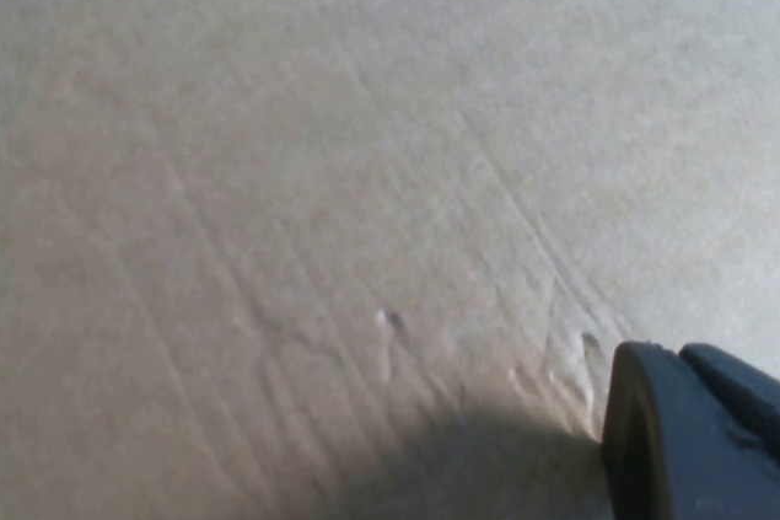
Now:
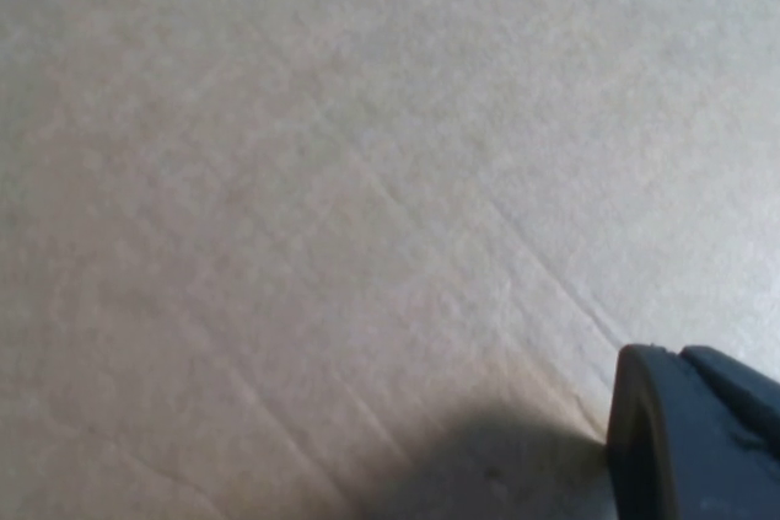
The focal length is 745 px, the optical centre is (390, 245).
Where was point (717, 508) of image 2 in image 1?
on the gripper
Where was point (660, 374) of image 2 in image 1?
on the gripper
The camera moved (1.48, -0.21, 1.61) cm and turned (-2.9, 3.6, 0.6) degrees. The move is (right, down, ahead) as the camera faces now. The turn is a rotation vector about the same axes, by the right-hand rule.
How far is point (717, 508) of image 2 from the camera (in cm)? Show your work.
In image 1: it moves with the camera, so can't triangulate
Depth ≈ 7.6 cm
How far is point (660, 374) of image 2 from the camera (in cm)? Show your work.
In image 1: it moves with the camera, so can't triangulate
Depth ≈ 10.4 cm
